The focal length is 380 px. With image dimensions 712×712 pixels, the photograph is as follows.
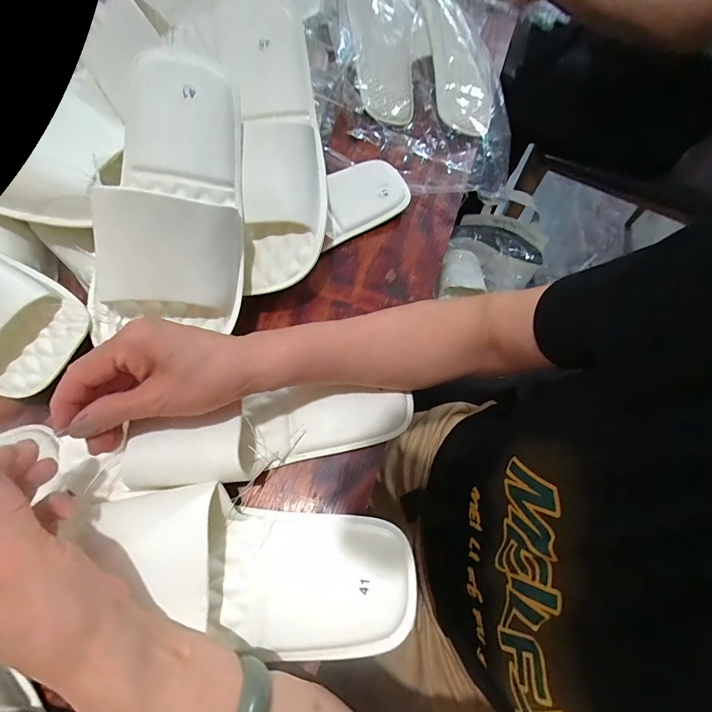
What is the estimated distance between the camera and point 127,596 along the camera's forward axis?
0.217 m

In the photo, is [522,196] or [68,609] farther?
[522,196]

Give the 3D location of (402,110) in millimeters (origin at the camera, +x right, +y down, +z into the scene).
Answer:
(58, -307, 480)

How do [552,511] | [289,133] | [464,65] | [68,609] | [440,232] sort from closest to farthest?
[68,609], [552,511], [289,133], [440,232], [464,65]

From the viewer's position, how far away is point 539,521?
236 millimetres

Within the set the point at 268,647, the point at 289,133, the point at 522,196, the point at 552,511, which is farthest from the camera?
the point at 522,196

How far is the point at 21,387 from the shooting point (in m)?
0.307

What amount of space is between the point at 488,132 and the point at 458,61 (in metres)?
0.098

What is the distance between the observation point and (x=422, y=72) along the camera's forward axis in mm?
464

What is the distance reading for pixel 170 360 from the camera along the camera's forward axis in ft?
0.751

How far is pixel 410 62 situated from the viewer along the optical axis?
466mm

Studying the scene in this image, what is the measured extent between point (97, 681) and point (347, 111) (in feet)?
1.688

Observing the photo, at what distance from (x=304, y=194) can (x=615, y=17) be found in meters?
0.535

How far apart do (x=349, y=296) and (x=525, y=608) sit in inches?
11.12

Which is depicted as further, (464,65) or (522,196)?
(522,196)

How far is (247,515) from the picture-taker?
11.27 inches

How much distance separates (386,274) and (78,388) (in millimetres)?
279

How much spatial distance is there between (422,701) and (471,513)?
0.783 feet

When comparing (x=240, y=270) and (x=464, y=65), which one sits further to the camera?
(x=464, y=65)

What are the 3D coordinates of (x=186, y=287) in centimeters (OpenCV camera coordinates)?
(-12.2, -4.9, 27.6)

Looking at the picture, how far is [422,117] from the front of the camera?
0.461 meters

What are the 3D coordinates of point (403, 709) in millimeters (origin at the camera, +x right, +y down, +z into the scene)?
(48, 359, 390)

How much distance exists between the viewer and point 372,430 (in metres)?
0.323
